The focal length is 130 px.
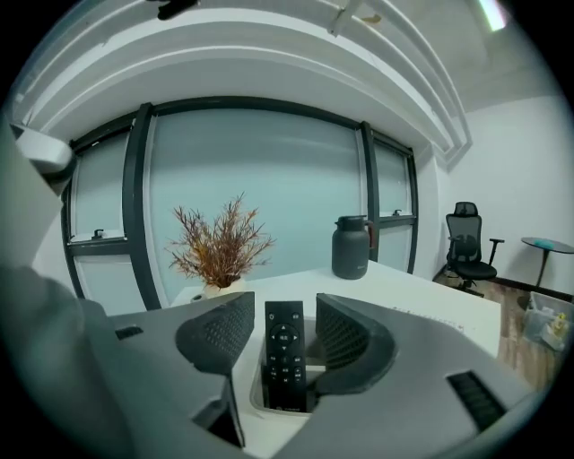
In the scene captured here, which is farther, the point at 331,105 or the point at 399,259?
the point at 399,259

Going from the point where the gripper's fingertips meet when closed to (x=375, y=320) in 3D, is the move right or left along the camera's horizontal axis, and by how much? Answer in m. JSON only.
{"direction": "right", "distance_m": 0.055}

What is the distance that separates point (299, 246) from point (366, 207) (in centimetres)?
67.1

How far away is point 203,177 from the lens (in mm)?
701

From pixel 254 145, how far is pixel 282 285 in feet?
2.668

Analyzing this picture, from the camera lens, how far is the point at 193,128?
2.109 feet

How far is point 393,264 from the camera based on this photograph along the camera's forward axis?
128.7cm

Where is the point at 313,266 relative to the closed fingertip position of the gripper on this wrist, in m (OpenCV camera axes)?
(0.208, 0.225, 0.852)

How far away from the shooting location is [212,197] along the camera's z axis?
0.727 metres

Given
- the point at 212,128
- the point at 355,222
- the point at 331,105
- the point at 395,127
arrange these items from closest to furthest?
the point at 355,222, the point at 212,128, the point at 331,105, the point at 395,127

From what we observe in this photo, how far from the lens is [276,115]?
2.581ft

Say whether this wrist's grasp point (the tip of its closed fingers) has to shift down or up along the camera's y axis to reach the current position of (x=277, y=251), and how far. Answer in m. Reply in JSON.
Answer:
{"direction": "down", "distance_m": 0.095}

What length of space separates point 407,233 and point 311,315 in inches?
70.11

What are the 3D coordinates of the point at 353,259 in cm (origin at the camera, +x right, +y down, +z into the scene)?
(22.6, 10.3, 41.8)

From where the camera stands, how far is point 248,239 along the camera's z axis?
11.26 inches

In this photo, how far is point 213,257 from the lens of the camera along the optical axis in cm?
25.7

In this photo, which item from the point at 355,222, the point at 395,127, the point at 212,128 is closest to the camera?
the point at 355,222

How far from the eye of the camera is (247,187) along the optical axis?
78.4cm

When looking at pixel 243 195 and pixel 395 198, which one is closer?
pixel 243 195

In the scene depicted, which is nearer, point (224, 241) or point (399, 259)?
point (224, 241)

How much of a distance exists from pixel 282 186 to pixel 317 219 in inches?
13.11

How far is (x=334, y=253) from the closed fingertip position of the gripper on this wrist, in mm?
408

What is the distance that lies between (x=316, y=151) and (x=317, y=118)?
0.305m

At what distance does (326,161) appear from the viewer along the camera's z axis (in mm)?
924

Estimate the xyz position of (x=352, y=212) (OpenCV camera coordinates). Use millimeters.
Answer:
(535, -134, 1029)

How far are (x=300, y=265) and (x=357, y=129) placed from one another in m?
1.263

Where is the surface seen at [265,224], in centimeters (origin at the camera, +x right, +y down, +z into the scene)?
(-12.4, -2.5, 83.4)
